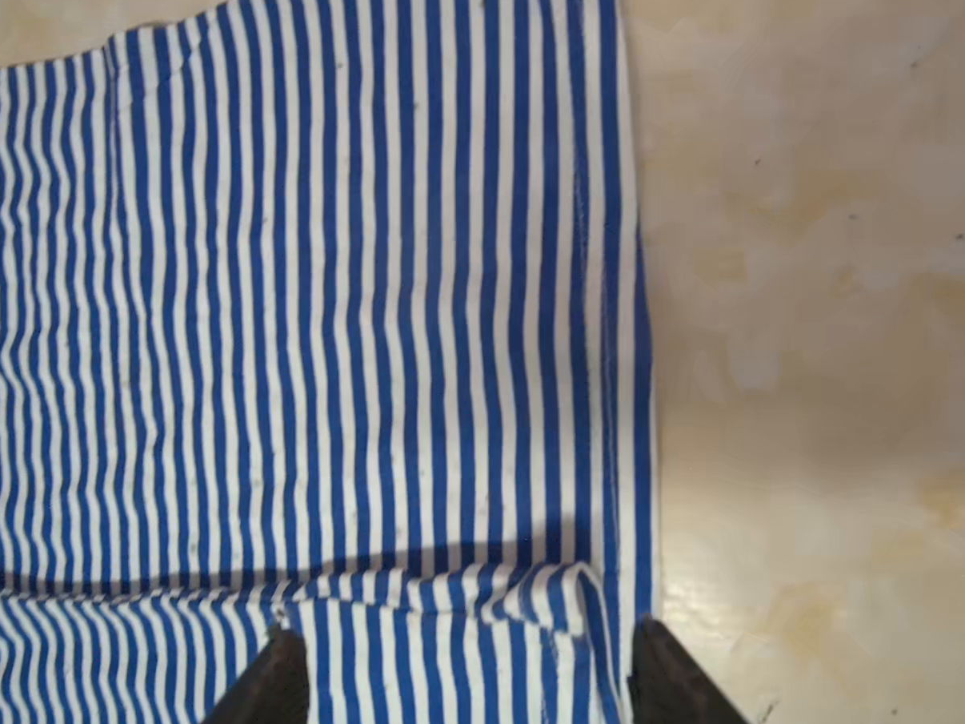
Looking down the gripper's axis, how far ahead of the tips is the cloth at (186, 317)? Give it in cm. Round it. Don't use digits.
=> Twelve centimetres.
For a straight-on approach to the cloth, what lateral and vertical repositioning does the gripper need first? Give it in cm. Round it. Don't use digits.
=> Ten centimetres left, then one centimetre up.
